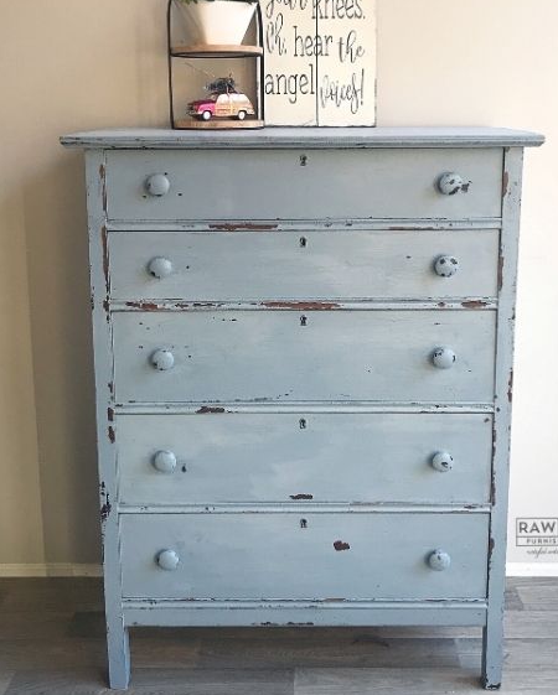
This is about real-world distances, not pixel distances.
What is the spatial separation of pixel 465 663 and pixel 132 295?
4.17ft

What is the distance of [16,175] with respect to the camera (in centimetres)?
248

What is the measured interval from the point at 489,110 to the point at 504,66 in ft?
0.41

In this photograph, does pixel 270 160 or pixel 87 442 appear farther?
pixel 87 442

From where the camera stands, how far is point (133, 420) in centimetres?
207

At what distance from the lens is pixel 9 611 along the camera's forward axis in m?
2.57

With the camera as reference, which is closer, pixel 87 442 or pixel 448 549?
pixel 448 549

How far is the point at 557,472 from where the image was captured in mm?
2618

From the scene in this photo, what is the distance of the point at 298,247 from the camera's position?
1963mm

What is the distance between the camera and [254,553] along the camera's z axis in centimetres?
213

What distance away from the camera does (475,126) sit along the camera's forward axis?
236 cm

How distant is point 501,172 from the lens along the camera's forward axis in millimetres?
1910

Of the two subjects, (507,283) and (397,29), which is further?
(397,29)

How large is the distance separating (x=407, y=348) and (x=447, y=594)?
61 centimetres

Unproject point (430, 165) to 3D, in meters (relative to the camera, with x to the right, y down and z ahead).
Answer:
(0.34, -0.40, 1.92)

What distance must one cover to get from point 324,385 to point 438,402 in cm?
27

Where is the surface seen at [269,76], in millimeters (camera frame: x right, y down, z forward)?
(-25, -737, 2355)

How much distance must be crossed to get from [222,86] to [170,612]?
52.2 inches

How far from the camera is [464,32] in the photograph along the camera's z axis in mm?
2336

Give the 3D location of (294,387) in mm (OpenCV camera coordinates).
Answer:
(36, 92, 2045)

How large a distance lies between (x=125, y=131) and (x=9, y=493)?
4.00 feet
